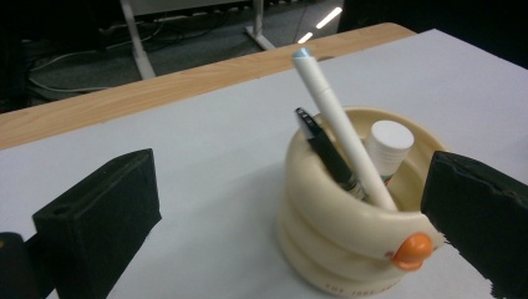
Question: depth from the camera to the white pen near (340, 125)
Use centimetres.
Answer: Around 15.6 centimetres.

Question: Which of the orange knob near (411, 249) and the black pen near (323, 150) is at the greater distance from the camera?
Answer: The more distant is the black pen.

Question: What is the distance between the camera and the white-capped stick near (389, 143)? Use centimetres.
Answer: The camera is 15.6 centimetres from the white-capped stick near (389, 143).

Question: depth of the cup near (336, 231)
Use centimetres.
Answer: 13.5 centimetres or so.

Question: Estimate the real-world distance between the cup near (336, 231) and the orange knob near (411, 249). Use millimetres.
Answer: Estimated: 34 millimetres.

